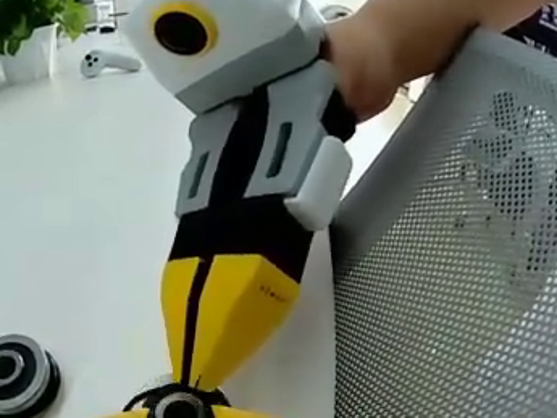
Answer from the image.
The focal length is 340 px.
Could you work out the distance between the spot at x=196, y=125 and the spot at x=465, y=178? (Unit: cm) 16.0 centimetres
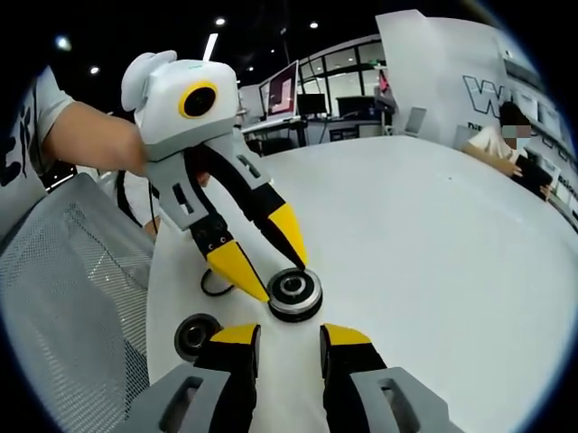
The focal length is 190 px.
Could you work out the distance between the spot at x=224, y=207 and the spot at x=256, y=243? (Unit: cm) 12.7 centimetres
